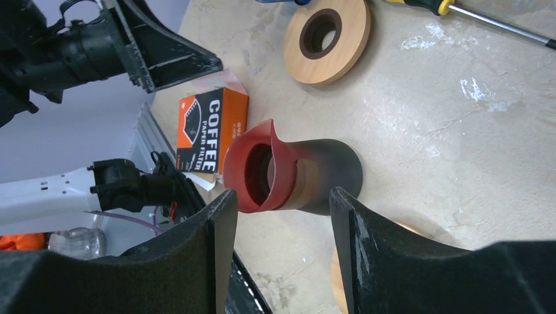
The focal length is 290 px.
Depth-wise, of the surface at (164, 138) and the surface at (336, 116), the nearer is the surface at (336, 116).
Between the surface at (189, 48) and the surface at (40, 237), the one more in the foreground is the surface at (189, 48).
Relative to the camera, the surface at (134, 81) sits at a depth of thirty-one centimetres.
